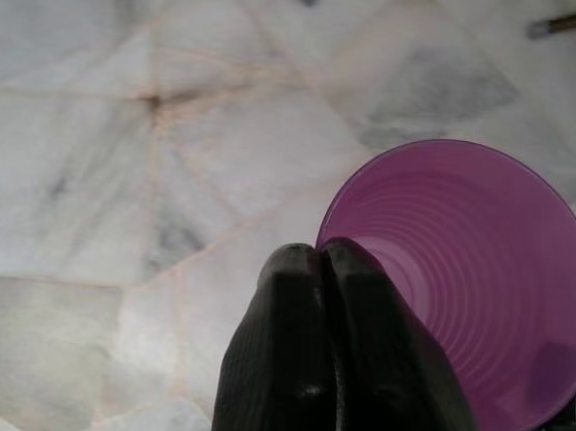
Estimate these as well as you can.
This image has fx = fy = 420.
The spot at (202, 144) is at a depth of 739mm.
The estimated depth of the spot at (286, 211) from the camera is 706mm.
From the viewpoint of this photo, the spot at (330, 213) is 118mm away.
The spot at (503, 50) has a depth from the camera of 799mm.
Along the camera's viewing axis, the spot at (88, 170) is 752mm out.
The range from the camera to the spot at (33, 38) is 821mm.
